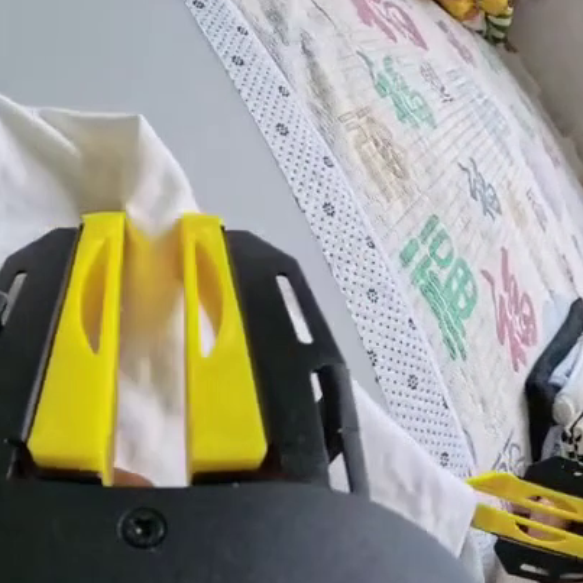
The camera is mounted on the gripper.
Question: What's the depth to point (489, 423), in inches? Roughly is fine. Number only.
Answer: 20

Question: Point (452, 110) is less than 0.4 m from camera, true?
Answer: No.

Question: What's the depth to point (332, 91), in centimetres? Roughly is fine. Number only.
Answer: 49

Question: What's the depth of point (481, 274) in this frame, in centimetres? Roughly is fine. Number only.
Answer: 59

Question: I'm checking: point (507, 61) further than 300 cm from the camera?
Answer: No.

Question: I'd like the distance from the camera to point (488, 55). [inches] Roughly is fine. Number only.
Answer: 49

